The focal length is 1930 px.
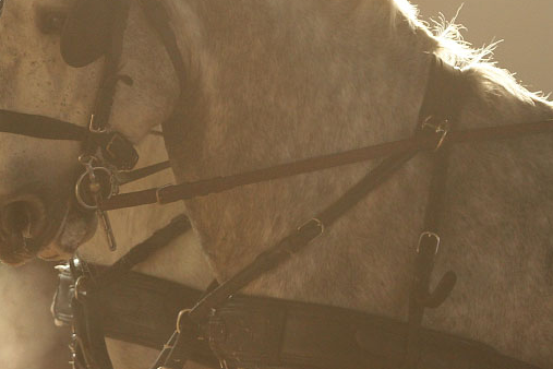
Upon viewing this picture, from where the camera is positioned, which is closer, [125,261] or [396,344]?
[396,344]

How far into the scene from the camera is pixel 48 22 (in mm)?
3061

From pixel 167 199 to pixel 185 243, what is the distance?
1179 mm

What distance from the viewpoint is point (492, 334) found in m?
3.17

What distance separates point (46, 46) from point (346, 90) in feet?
1.83

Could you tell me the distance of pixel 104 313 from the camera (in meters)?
4.49

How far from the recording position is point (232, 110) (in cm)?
328

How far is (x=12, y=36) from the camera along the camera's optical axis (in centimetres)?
307

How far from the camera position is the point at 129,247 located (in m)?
4.64

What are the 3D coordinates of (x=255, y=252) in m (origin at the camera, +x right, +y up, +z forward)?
(-0.04, -0.12, 3.32)

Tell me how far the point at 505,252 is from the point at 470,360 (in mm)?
208

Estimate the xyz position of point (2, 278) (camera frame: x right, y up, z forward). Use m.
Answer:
(-1.40, -0.48, 9.81)

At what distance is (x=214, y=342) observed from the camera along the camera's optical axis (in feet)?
10.9

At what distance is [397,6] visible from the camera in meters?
3.48

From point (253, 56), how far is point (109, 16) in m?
0.32

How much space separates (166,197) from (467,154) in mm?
517

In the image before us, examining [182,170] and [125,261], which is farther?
[125,261]

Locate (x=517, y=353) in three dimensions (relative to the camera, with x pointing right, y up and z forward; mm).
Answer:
(394, -275, 3177)

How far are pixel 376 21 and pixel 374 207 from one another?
369mm

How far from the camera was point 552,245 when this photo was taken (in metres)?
3.22
